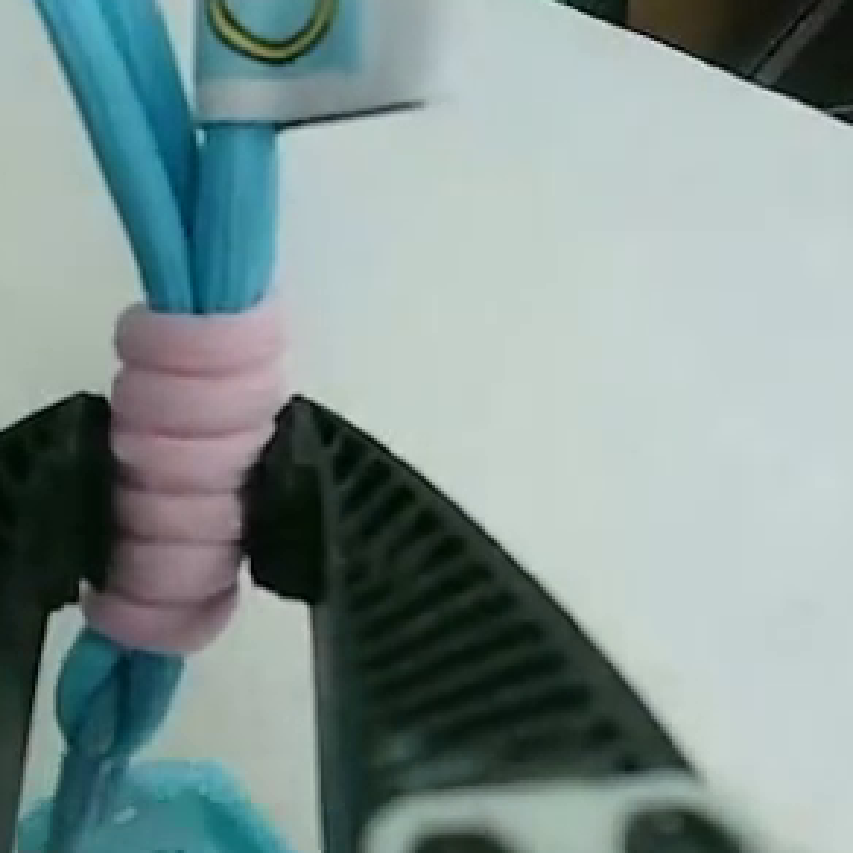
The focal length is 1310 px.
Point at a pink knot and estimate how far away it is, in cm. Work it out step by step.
Pixel: (200, 389)
Edge pixels: (167, 652), (207, 316)
Apparent size = √((207 - 167)² + (652 - 316)²) = 338 px
Physical size ≈ 3.4 cm
Depth = focal length · physical size / apparent size = 1310 · 3.4 / 338 = 13.2 cm
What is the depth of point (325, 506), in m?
0.114
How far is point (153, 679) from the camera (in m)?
0.135
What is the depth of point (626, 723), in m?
0.089
